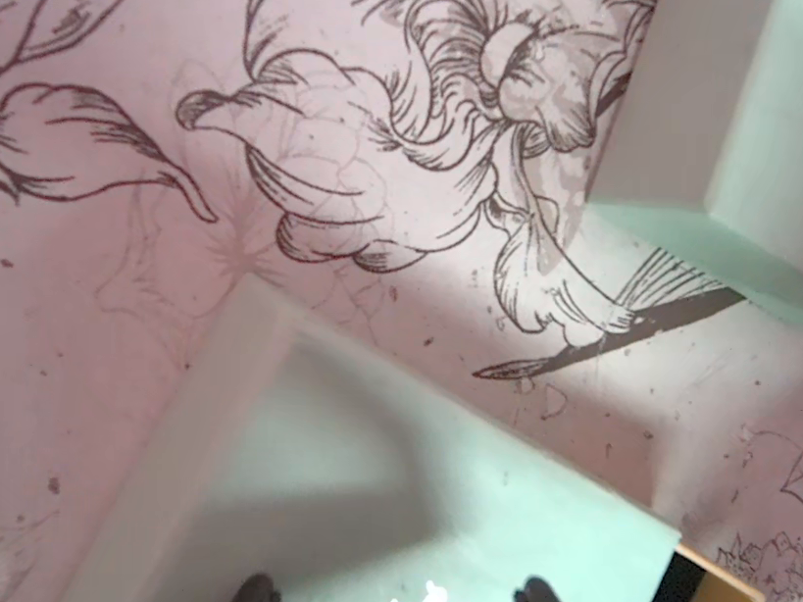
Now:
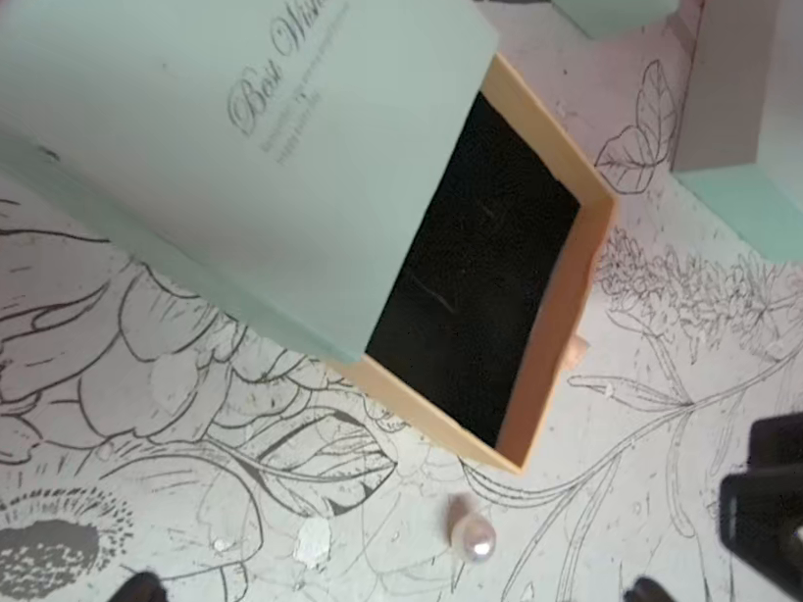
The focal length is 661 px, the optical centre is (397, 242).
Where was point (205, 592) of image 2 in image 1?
out of view
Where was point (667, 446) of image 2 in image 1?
out of view
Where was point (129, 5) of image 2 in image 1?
out of view
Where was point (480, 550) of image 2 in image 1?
out of view
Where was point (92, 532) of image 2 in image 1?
out of view
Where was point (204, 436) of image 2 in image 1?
out of view
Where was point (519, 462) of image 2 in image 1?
out of view
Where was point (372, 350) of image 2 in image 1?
out of view
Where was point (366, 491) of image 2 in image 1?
out of view
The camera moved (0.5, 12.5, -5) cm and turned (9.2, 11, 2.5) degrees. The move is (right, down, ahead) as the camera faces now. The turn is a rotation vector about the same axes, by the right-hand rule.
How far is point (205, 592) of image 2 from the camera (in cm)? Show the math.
Match in image 1: out of view, so can't triangulate
Estimated depth ≈ 16.1 cm
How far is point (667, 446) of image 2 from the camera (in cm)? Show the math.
Match in image 1: out of view, so can't triangulate
Estimated depth ≈ 27.4 cm
